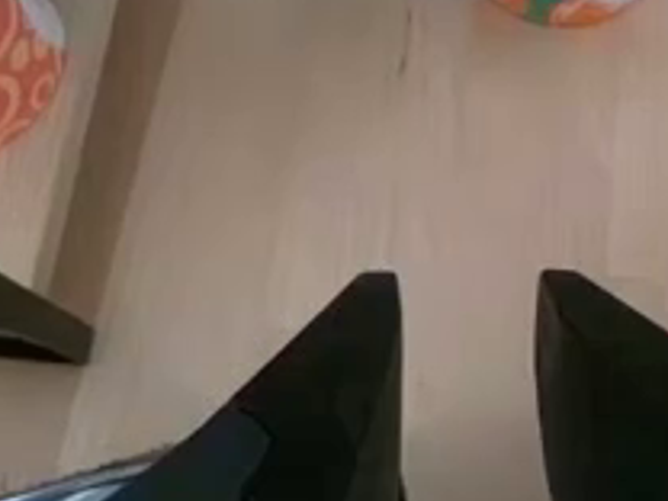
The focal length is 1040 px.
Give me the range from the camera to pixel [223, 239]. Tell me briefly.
Approximately 0.307 meters.
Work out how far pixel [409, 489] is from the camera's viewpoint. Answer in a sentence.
The depth is 0.281 meters.
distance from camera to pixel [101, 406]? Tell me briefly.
Depth: 0.295 meters.
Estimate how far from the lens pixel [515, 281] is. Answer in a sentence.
That's 0.295 meters.
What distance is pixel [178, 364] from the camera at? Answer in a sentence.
The depth is 0.297 meters.
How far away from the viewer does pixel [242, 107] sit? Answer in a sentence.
It's 0.319 meters away.
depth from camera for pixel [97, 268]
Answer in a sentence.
It's 0.308 meters away.
